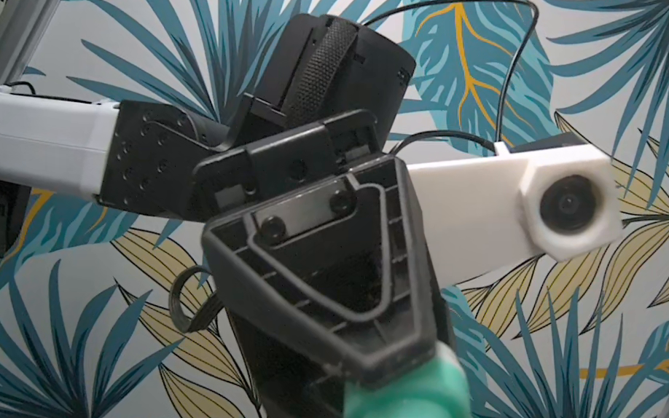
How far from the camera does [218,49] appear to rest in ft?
2.08

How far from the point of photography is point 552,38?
62.0 cm

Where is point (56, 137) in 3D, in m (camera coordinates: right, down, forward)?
(-0.158, -0.040, 0.313)

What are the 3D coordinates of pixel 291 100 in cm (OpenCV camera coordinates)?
(-1.9, -5.0, 24.3)

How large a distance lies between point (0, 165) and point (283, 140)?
0.26 m

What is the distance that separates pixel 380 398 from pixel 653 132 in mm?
717

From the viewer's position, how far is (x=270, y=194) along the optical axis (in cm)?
16.9

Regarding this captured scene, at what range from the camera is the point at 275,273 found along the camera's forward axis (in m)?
0.13

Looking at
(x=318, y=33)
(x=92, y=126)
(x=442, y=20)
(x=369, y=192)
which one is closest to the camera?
(x=369, y=192)

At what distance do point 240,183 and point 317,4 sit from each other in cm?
51.1

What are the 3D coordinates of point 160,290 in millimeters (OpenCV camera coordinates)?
(-218, 96, 684)

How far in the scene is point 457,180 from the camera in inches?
7.09

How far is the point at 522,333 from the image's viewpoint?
2.258 feet

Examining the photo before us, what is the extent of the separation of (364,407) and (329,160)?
87 millimetres

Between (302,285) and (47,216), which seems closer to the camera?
(302,285)

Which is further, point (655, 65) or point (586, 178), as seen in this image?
point (655, 65)

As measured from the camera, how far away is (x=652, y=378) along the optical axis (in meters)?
0.70

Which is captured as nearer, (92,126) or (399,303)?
(399,303)

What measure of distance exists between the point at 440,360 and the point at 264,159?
3.61 inches

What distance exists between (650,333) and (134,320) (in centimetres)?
73.1

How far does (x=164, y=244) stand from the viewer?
2.214 ft

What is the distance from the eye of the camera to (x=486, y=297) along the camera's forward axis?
680 millimetres

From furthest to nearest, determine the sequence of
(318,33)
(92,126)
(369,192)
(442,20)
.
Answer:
(442,20) → (92,126) → (318,33) → (369,192)
